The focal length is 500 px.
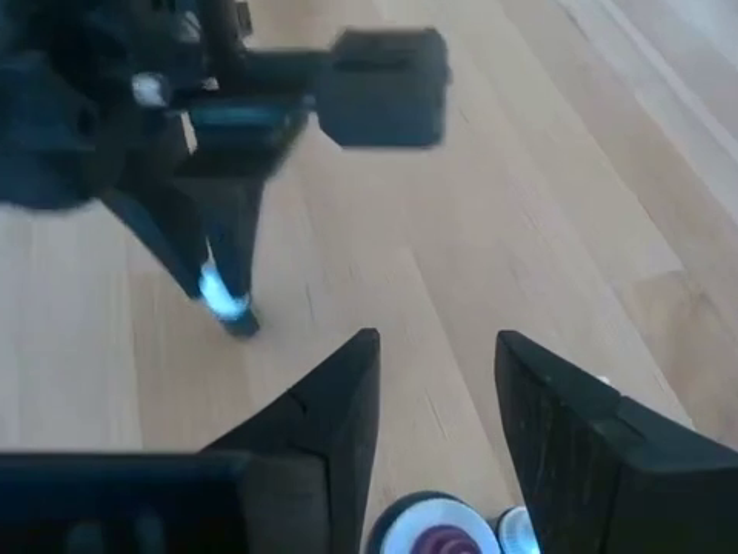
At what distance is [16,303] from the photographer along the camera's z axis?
246 millimetres

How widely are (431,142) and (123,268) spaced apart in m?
0.188

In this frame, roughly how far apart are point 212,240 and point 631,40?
13.87 inches

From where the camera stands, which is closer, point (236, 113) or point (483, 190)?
point (236, 113)

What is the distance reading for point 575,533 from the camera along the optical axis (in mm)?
70

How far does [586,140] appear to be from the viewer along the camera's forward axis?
310 millimetres

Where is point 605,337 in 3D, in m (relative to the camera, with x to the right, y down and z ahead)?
(0.117, 0.030, 0.241)

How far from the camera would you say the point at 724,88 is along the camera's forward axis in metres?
0.339

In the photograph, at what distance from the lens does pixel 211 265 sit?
0.659 feet

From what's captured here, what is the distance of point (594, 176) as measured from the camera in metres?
0.295

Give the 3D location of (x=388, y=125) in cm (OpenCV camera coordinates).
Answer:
(0.5, -4.2, 13.7)

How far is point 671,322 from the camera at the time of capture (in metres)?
0.246

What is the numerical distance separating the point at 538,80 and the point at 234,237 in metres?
0.257

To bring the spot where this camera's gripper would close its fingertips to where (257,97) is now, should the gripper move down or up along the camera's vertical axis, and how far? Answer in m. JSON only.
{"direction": "up", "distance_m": 0.071}

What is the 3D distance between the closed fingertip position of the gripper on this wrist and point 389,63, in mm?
78

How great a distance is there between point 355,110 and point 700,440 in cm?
11.0

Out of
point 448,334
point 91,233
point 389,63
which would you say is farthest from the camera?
point 91,233

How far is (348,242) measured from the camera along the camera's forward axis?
10.51 inches

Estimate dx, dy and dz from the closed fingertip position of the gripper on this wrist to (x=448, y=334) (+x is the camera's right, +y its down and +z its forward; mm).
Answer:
(22, 10, 132)

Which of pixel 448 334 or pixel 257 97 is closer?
pixel 257 97

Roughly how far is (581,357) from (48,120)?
0.225 metres

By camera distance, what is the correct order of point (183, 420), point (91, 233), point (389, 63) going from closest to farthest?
point (389, 63) < point (183, 420) < point (91, 233)

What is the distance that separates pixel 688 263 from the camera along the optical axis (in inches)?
10.39

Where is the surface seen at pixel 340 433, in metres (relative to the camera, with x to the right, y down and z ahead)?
(-0.004, 0.020, 0.065)

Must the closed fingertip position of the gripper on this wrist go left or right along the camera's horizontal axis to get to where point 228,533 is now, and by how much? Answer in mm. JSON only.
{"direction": "left", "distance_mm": 26}

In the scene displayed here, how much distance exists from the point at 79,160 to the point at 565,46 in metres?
0.356

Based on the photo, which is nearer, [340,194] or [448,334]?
[448,334]
